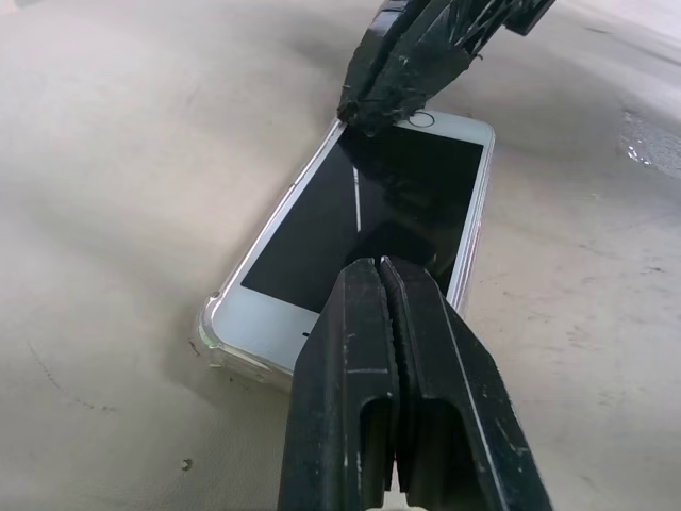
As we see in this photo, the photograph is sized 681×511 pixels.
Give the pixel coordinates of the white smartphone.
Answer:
[372,203]

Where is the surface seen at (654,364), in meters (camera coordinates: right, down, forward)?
(0.085, 0.029, 0.113)

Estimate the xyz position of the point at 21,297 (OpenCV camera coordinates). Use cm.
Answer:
(-7.5, 1.0, 9.8)

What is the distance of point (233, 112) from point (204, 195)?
43 mm

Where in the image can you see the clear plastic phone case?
(209,331)

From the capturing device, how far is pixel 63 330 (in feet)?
0.315

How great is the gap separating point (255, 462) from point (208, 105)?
122 millimetres

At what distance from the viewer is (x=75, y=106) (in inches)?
5.64

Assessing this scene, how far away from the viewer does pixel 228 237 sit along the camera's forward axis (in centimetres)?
11.9

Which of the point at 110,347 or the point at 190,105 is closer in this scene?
the point at 110,347

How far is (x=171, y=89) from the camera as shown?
0.156 m

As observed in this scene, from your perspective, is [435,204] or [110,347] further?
[435,204]

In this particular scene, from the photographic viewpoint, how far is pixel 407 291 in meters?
0.074

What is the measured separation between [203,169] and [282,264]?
0.154 feet

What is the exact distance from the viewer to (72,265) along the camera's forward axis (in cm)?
10.6

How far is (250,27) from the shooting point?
19.2cm

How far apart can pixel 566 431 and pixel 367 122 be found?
0.359 ft

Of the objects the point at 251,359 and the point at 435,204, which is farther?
the point at 435,204

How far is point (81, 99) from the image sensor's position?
146mm
